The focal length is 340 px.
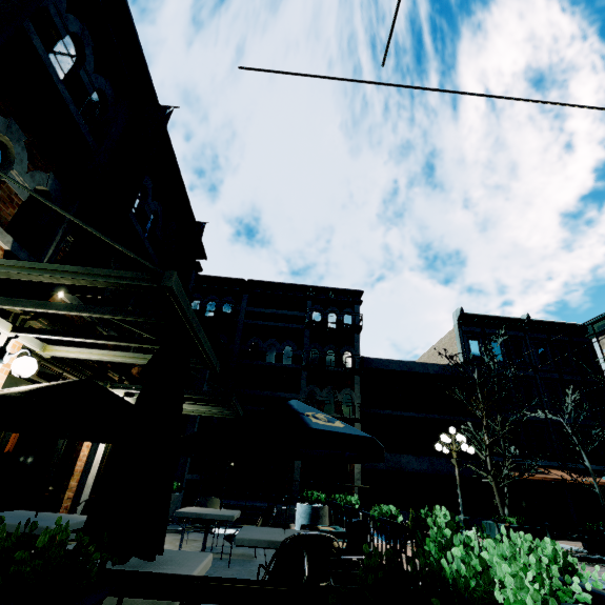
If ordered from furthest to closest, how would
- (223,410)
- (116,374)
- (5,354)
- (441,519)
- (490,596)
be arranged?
(223,410) → (116,374) → (5,354) → (441,519) → (490,596)

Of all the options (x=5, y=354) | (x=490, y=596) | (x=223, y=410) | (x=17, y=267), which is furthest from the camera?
(x=223, y=410)

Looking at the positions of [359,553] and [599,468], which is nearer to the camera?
[359,553]

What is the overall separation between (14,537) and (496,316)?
1105 inches

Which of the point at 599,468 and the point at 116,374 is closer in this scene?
the point at 116,374

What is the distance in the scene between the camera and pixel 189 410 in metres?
10.3

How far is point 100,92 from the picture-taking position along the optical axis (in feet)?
23.1

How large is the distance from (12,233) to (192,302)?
618 inches

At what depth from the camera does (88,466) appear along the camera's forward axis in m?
7.70

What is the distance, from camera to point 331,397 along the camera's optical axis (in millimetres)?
18674

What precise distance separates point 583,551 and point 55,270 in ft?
59.8

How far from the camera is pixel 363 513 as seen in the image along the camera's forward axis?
6733mm

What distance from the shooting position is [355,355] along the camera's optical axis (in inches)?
720

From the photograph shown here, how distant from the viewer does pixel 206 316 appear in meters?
19.5

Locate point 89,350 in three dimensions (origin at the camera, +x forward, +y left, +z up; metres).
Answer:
(5.75, 3.62, -0.83)

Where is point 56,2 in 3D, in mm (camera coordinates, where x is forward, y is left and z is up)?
(5493, 4023, 4897)

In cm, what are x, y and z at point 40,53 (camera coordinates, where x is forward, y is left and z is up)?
(524, 408, 388)

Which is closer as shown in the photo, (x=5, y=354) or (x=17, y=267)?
(x=17, y=267)

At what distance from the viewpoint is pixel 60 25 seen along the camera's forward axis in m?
5.67

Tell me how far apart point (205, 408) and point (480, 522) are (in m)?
17.0

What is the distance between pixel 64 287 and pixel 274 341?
14658mm

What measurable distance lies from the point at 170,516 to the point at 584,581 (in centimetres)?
1105

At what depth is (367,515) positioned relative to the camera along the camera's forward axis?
642 centimetres
